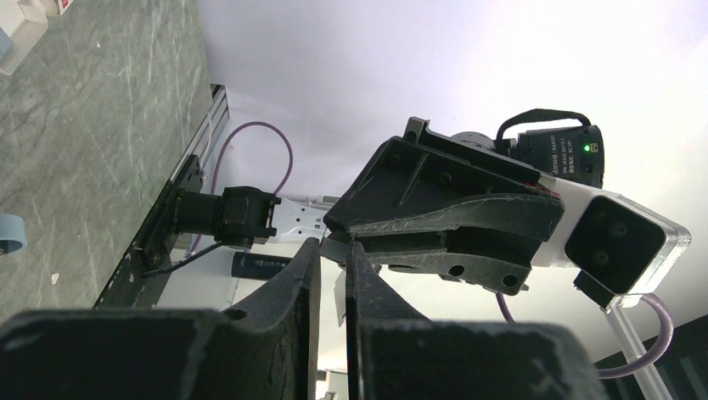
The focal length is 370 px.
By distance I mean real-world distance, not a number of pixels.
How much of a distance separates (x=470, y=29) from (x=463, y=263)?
0.554m

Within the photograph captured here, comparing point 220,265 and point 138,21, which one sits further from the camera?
point 220,265

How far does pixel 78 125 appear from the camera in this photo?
0.327 meters

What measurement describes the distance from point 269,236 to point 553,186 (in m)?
0.399

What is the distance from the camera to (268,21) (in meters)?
0.627

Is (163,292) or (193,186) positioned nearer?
(163,292)

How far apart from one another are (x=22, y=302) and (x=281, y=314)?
1.094ft

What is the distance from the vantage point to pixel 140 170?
442 millimetres

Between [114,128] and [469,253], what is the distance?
0.379 meters

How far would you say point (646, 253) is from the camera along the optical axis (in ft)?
0.594

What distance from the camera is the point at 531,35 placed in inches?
24.61

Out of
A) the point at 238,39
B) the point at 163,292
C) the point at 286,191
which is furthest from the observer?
the point at 286,191

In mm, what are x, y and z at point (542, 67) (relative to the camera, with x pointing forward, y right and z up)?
(664, 343, 241)

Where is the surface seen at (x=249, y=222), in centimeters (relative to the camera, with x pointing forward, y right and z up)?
(51.4, -14.8, -3.2)

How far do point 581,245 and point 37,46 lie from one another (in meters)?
0.402

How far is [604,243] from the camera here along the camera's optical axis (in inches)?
7.82

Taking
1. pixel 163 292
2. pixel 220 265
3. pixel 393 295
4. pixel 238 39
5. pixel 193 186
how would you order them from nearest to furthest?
pixel 393 295
pixel 163 292
pixel 193 186
pixel 238 39
pixel 220 265

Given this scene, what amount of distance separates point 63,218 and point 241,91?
0.468 m

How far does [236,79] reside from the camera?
0.706 m

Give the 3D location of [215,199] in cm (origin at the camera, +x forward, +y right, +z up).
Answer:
(54.0, -20.6, 0.1)

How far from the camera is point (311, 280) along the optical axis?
100mm

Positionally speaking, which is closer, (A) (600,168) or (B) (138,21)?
(A) (600,168)

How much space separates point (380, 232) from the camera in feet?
0.535
